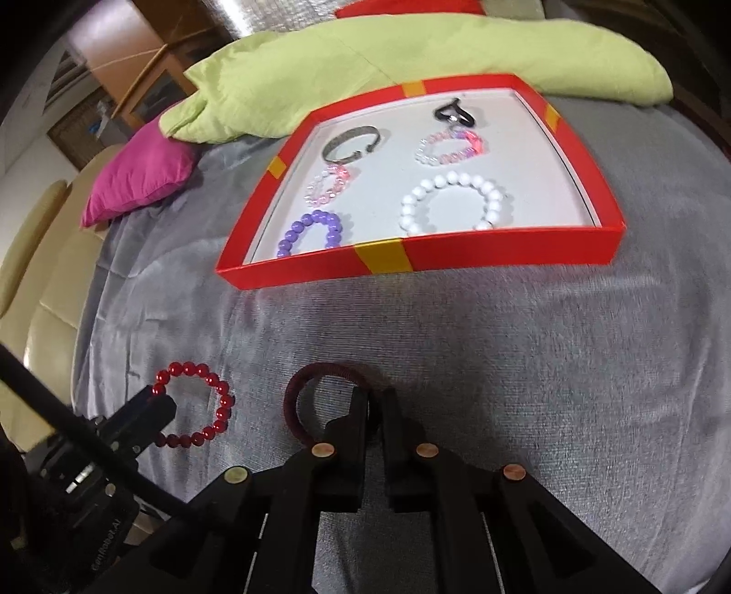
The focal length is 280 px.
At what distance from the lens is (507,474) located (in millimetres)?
64

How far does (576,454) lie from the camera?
8.5 cm

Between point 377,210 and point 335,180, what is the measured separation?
0.202 ft

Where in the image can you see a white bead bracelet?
(452, 201)

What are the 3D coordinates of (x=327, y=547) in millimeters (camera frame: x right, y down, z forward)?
(-21, 113, 106)

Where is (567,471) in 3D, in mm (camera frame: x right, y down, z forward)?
(84, 63, 84)

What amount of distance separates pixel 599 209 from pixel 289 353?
8.07 inches

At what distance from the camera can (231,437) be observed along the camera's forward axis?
0.507 feet

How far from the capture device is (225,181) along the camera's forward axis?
383 millimetres

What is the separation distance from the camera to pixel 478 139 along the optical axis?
17.7 cm

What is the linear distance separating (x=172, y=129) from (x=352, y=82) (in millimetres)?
387

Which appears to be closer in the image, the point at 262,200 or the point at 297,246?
the point at 297,246

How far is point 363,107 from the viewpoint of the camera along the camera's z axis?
276 millimetres

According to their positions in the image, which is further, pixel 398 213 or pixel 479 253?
pixel 398 213

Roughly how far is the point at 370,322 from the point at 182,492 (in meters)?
0.203

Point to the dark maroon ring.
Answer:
(315,388)

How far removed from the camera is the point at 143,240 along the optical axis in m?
0.477

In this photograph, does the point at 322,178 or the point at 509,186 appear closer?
the point at 509,186

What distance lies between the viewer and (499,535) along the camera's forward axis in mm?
53
